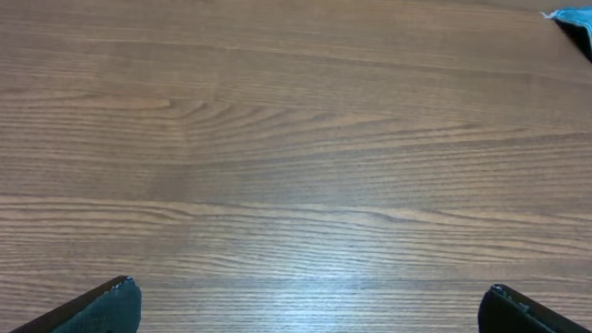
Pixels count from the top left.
(1) From the camera's point of view, is pixel column 67, row 57 or pixel column 2, row 201 farther away?
Solution: Pixel column 67, row 57, by depth.
(2) what depth is pixel column 355, row 278 at
A rough figure will do.
Solution: Approximately 0.33 m.
(3) What is the distance between the camera and pixel column 64, row 179? A rough figure will do.
Solution: Pixel column 64, row 179 sits about 0.34 m away.
(4) If I drew a straight line from pixel column 326, row 292 to pixel column 355, row 278, how long would it be? A rough figure will do.
Solution: 0.03 m or so.
(5) how far is it pixel column 64, row 179 to pixel column 2, row 201
A rough figure will do.
Solution: Roughly 0.05 m.
(6) what is distance between pixel column 243, row 229 and pixel column 169, row 285
A rough figure will do.
Solution: I get 0.08 m.
(7) What distance is pixel column 169, row 285 from the camera at? A rough figure will do.
Solution: It's about 0.31 m away.
